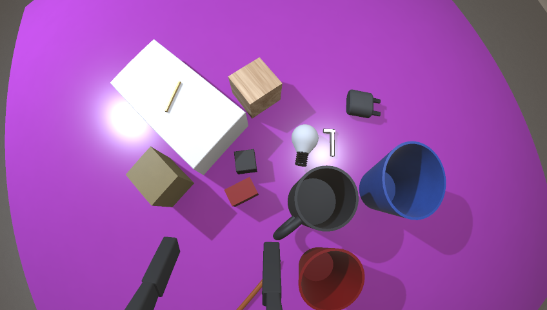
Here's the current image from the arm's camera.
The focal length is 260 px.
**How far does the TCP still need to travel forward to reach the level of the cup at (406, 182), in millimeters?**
203

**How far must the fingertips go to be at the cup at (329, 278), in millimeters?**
262

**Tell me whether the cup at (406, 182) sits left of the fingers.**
no

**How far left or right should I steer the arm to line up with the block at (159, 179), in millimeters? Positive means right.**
-108

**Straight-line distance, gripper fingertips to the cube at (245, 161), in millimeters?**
227

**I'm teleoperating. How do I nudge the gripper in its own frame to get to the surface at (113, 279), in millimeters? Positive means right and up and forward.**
-226, -217, +137

